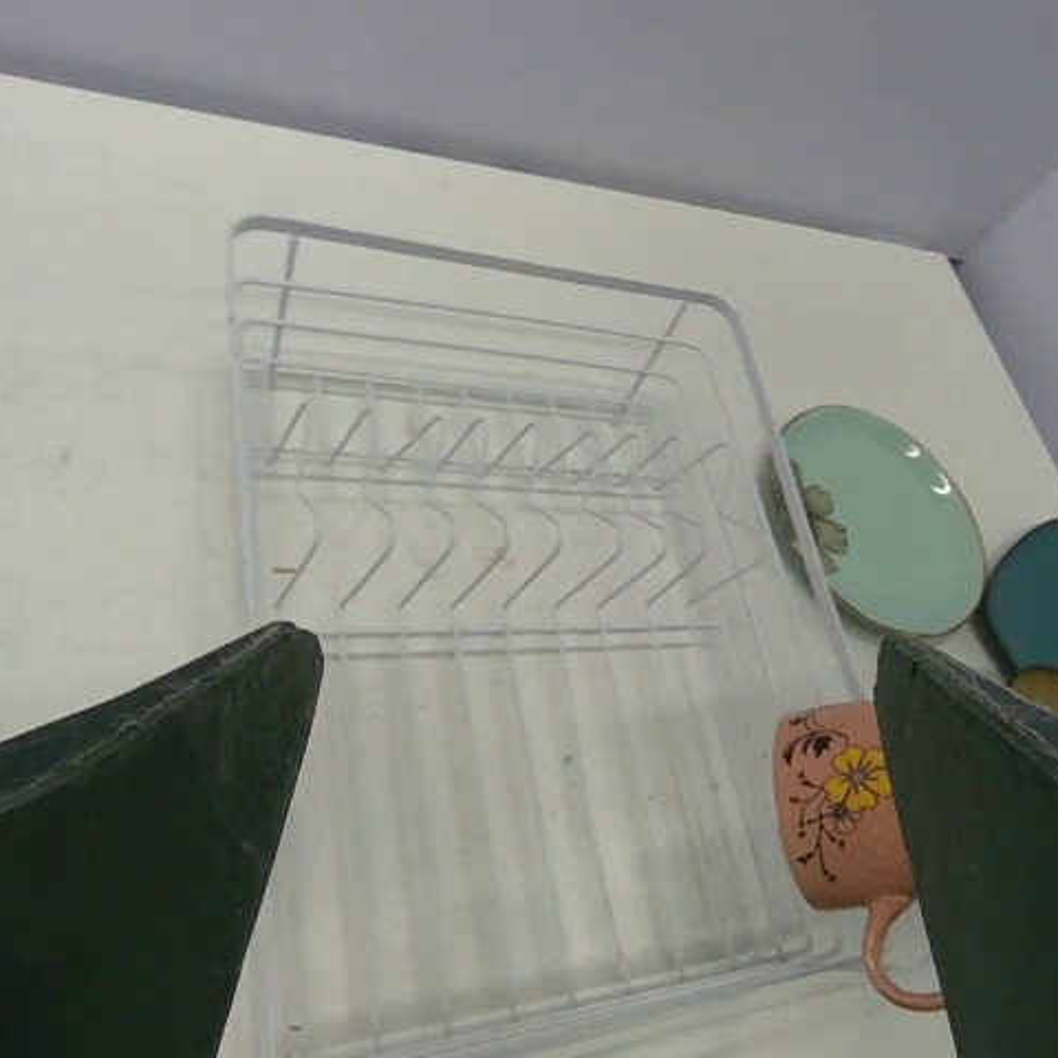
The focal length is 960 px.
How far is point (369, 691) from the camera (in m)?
0.498
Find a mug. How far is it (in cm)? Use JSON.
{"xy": [840, 827], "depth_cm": 35.4}
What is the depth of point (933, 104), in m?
0.827
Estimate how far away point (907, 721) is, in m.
0.131
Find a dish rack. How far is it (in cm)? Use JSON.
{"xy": [503, 419], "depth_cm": 62.7}
